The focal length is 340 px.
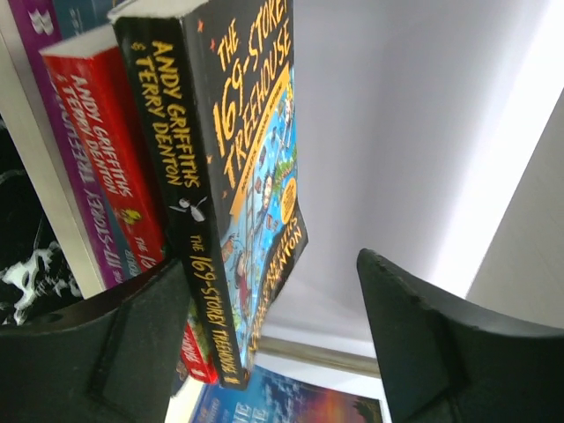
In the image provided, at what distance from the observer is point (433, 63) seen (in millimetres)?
317

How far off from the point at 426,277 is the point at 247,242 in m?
0.345

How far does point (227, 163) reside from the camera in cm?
12.3

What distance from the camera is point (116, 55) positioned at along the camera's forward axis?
92 mm

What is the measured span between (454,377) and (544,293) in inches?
9.78

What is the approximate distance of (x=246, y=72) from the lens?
0.425 feet

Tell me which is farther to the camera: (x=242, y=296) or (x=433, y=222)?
(x=433, y=222)

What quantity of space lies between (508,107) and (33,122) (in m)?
0.368

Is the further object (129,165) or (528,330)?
(129,165)

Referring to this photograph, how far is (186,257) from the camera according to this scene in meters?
0.131

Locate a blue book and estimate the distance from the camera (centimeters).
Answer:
[291, 401], 38.7 centimeters

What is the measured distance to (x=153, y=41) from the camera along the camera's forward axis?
0.084 m

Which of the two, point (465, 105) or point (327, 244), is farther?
point (327, 244)

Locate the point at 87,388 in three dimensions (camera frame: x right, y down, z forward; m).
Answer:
(-0.039, 0.035, 0.068)

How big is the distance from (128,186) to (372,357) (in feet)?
1.452

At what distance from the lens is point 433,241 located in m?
0.408

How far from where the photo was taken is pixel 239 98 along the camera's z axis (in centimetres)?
12.6

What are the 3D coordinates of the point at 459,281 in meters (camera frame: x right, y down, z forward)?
(0.222, 0.084, 0.430)
